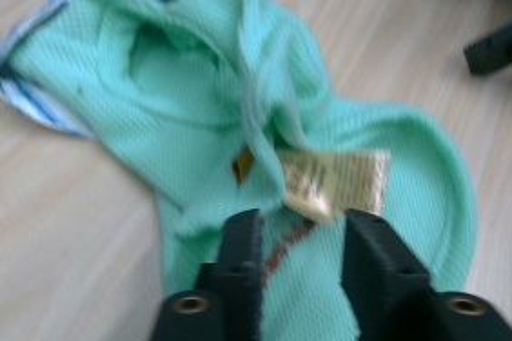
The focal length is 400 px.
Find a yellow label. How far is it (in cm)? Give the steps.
Pixel: (333, 182)
Edge pixels: (332, 222), (334, 153)
Apparent size = sqrt((334 - 332)^2 + (222 - 153)^2) = 69 px
Physical size ≈ 2.6 cm
Depth = focal length * physical size / apparent size = 400 * 2.6 / 69 = 15.1 cm
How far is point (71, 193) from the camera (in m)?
0.157
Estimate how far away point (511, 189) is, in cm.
18.7
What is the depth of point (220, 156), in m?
0.164
